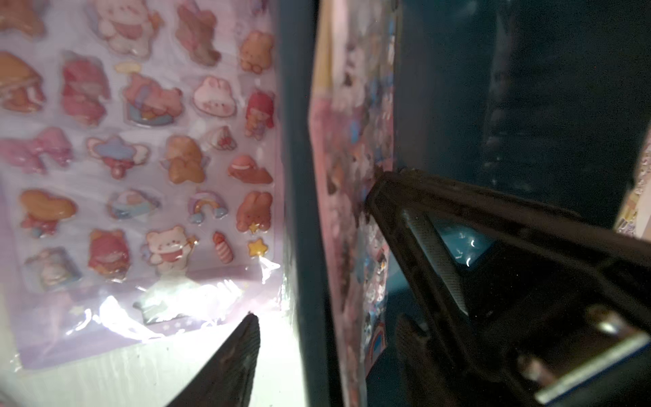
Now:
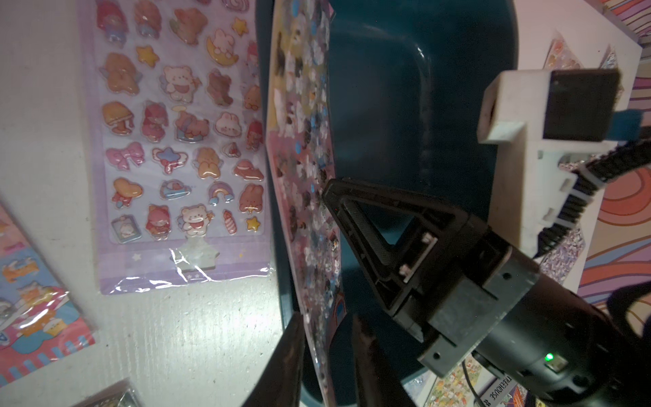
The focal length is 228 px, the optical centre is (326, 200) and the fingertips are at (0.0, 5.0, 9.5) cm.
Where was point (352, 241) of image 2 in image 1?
[418, 283]
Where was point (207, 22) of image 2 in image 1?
out of view
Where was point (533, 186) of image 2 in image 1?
out of view
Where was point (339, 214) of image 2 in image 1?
[398, 233]
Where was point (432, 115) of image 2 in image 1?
[508, 87]
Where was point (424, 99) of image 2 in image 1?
[499, 64]
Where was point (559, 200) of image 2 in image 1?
out of view
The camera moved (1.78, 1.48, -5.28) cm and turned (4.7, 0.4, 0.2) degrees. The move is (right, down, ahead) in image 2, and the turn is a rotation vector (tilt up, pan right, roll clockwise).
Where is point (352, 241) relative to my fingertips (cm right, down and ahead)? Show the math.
In image 1: (418, 283)
Lens distortion: small
Without the rotation = (418, 283) rotated by (-4.7, -0.4, -0.2) degrees = (420, 304)
Disparity in x = 420 - 352 = 68 px
Pixels from centre = 420 - 326 = 94 px
Depth = (focal length × move right - pixels from centre × move ahead) / disparity = (228 × 1.78 - 94 × (-5.28)) / 68 = (405.84 - (-496.32)) / 68 = 902.16 / 68 = 13.3 cm
Right of the camera = (x - centre x) × depth / focal length = (352 - 326) × 13.3 / 228 = 1.5 cm
Down from the camera = (y - centre y) × depth / focal length = (241 - 200) × 13.3 / 228 = 2.4 cm
From the fingertips = (right, down, depth) - fingertips = (1.5, 2.4, 13.3) - (0.0, 5.0, 9.5) = (1.5, -2.6, 3.8) cm
Would closing now pinch that exact spot? no
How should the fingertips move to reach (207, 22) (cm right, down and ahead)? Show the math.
In image 1: out of view, so can't triangulate
Depth by eye ≈ 13.0 cm
Right of the camera ≈ -6.8 cm
Down from the camera ≈ -9.5 cm
From the fingertips = (right, down, depth) - fingertips = (-6.8, -9.5, 13.0) - (0.0, 5.0, 9.5) = (-6.8, -14.5, 3.5) cm
Would closing now pinch that exact spot? no
